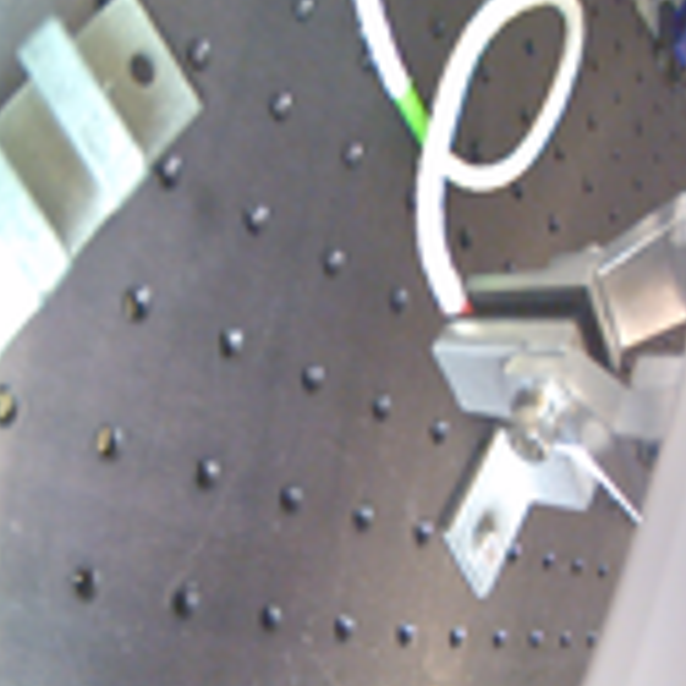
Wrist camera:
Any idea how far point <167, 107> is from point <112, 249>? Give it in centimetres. Close to 2.9 centimetres.
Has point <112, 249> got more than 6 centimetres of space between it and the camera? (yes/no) yes
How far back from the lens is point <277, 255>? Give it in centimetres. Somewhere near 14.8 centimetres.
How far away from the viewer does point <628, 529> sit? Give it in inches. About 10.3 inches.
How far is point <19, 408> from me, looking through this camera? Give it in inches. Roughly 4.3 inches from the viewpoint.
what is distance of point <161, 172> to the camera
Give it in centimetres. 13.0 centimetres.
